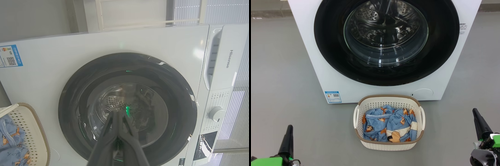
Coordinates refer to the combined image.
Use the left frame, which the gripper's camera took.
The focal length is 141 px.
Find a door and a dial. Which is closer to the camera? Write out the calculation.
Door: at (167, 75), depth: about 39.4 cm
Dial: at (216, 114), depth: about 46.5 cm
Comparison: 39.4 < 46.5
Answer: door
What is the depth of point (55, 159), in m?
0.639
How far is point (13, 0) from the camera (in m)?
0.571
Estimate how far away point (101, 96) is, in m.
0.488
